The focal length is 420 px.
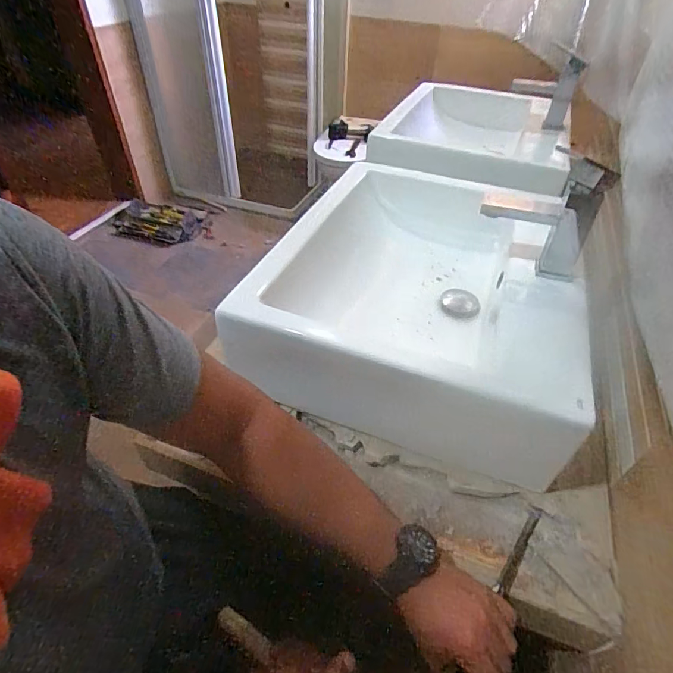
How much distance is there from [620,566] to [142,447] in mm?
626

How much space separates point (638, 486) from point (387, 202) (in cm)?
66.3

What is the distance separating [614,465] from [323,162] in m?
2.275

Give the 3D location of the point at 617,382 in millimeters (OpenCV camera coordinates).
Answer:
(354, 58, 534)

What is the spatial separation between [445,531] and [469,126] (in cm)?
135.4

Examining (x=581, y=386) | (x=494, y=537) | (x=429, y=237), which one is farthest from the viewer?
(x=429, y=237)

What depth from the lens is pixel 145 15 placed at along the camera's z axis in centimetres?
223.9

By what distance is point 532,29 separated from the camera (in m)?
1.391

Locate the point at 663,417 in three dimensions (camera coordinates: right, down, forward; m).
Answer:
(0.360, 0.089, 0.469)

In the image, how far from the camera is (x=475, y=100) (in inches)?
54.09

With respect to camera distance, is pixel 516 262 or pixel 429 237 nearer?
pixel 516 262

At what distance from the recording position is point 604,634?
0.457 m

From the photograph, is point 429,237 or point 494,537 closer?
point 494,537

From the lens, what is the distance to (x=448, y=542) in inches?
20.40

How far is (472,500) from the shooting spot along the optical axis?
548 mm

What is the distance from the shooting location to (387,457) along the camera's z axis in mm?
580

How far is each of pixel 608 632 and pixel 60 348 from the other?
57.5 centimetres

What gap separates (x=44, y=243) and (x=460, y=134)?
4.898 ft

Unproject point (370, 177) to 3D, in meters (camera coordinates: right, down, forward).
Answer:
(0.072, -0.337, 0.897)

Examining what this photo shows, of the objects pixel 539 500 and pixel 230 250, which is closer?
pixel 539 500

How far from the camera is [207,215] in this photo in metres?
2.572

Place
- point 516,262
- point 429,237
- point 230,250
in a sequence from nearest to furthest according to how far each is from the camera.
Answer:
1. point 516,262
2. point 429,237
3. point 230,250

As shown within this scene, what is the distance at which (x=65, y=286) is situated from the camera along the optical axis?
10.55 inches
